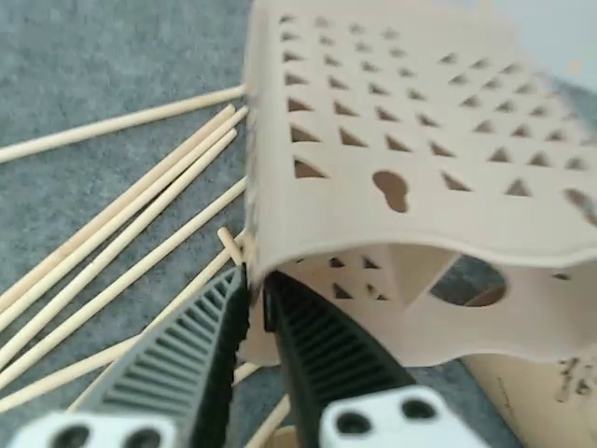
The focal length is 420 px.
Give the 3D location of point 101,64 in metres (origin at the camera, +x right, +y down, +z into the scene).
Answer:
(-0.103, -0.085, 0.221)

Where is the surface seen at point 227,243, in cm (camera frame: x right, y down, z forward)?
(-3.6, 0.8, 21.0)

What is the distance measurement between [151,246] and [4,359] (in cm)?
7.3

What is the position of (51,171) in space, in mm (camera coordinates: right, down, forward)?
(-118, -27, 201)

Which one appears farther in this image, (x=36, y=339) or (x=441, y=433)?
(x=36, y=339)

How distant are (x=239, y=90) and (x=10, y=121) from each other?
0.114m

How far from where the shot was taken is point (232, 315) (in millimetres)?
111

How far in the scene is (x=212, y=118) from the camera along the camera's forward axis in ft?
0.757

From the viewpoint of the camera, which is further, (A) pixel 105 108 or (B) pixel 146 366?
(A) pixel 105 108

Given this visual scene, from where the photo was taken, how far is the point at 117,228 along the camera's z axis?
7.93 inches

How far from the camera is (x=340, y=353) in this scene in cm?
9.5

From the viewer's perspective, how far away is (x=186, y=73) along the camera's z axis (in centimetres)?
23.3

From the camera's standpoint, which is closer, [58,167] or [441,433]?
[441,433]

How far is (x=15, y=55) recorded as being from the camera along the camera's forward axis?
0.690ft

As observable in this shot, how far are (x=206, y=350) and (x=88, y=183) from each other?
14.4cm

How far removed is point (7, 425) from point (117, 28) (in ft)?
0.647

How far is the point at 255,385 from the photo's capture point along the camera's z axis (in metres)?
0.195

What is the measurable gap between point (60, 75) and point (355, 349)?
20.8 centimetres

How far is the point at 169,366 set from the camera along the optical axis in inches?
3.57

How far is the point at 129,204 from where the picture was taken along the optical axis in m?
0.206

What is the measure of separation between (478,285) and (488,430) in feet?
0.259
